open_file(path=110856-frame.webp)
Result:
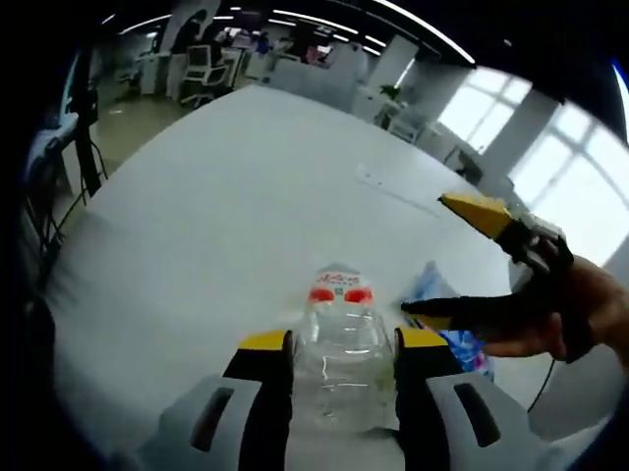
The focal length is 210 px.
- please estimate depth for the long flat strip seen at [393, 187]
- Looks like 0.481 metres.
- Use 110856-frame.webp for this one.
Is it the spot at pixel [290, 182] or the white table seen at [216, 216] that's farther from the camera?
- The spot at pixel [290, 182], by depth.
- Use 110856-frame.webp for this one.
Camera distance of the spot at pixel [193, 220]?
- The camera is 0.210 metres from the spot at pixel [193, 220].
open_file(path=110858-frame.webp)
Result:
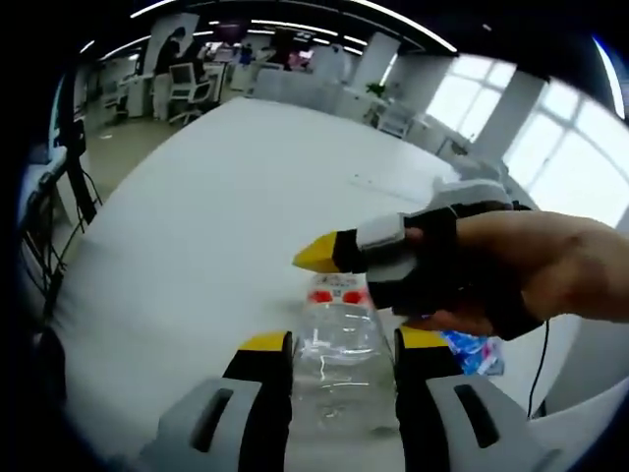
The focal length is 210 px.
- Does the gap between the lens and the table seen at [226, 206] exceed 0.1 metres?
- Yes.
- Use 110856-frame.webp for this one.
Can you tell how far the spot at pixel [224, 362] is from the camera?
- Close to 0.141 metres.
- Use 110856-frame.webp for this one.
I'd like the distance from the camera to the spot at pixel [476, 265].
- Depth: 0.437 metres.
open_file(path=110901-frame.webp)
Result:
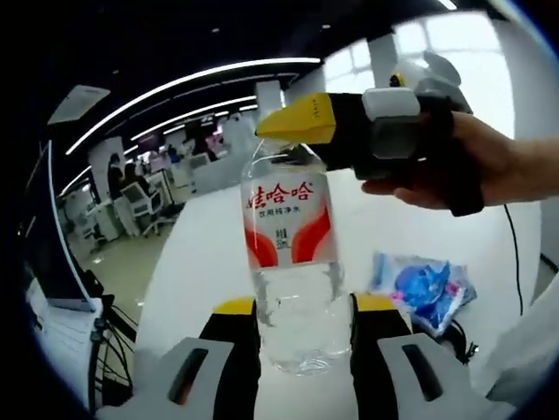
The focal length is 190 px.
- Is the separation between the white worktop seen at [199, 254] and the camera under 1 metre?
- Yes.
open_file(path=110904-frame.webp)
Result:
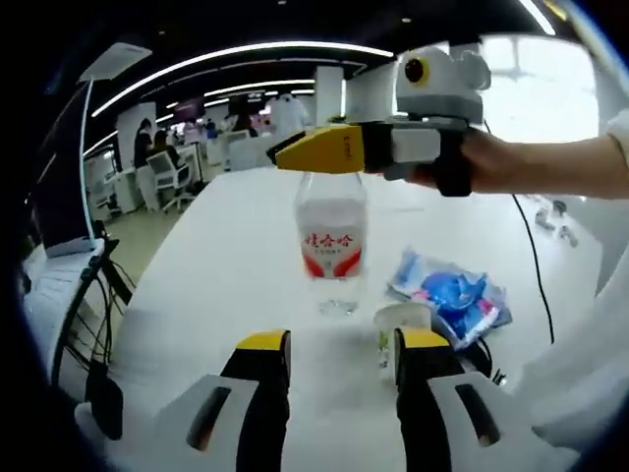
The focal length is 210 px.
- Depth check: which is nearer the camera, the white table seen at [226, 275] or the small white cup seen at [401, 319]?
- The small white cup is closer to the camera.
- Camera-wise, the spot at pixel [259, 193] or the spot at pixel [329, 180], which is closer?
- I'd say the spot at pixel [329, 180].
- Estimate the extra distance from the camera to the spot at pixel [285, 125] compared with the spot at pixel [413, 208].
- 1.691 metres.
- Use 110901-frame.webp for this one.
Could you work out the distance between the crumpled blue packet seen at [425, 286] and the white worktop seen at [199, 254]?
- Looks like 0.550 metres.
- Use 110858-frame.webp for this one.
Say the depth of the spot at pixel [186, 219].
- 0.229 metres from the camera.
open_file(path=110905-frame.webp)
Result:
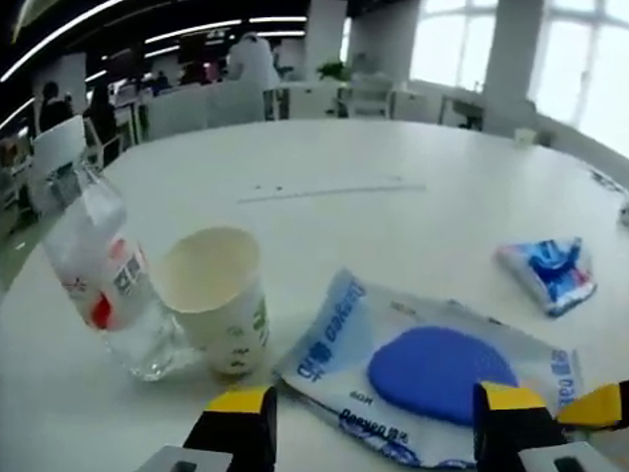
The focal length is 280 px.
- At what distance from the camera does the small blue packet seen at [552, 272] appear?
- About 0.226 metres.
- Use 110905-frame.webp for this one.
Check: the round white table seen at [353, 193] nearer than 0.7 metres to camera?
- Yes.
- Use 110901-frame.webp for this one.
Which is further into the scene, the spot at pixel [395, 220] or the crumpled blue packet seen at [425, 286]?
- The spot at pixel [395, 220] is farther.
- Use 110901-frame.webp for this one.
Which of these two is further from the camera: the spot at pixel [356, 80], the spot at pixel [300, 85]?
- I'd go with the spot at pixel [300, 85].
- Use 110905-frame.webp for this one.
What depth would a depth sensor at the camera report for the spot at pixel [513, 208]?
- It's about 0.399 metres away.
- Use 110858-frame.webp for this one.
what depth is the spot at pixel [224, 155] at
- Maybe 0.352 metres.
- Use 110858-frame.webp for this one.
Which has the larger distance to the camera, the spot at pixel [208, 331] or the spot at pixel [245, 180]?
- I think the spot at pixel [245, 180].
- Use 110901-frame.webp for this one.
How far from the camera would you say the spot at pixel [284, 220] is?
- It's about 0.092 metres away.
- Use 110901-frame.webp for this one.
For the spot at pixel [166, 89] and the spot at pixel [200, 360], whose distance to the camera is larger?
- Probably the spot at pixel [166, 89].
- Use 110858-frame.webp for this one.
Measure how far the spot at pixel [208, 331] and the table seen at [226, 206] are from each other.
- I'd say 0.178 metres.
